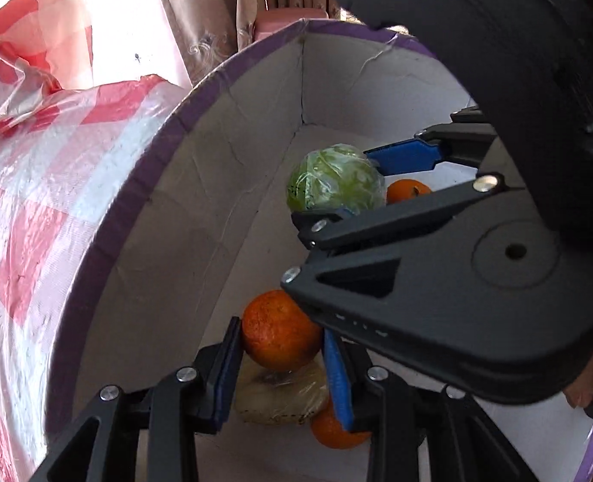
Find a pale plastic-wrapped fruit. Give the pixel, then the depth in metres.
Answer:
(281, 396), 0.119 metres

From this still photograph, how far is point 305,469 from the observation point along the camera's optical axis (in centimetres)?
12.5

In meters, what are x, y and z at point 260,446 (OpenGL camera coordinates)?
(-0.022, -0.133, -0.133)

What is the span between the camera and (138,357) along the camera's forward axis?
9.3 centimetres

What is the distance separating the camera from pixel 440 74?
16.5 centimetres

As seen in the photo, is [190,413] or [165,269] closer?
[190,413]

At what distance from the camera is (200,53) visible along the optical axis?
0.73 meters

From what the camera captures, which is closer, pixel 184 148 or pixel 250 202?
pixel 184 148

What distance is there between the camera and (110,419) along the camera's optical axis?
4.5 cm

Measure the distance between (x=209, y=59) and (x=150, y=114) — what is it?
936 millimetres

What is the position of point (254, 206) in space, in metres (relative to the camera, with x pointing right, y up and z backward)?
(-0.032, 0.026, -0.201)

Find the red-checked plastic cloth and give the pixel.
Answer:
(6, 218)

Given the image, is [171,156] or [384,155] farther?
[384,155]

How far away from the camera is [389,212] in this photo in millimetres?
74

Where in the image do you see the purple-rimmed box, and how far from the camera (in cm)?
[182, 119], 9.8 cm

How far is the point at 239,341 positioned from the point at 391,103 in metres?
0.23

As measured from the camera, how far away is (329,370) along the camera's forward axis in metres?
0.09

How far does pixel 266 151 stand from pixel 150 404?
0.18 m

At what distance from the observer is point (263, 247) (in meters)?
0.20

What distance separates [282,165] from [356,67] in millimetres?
111
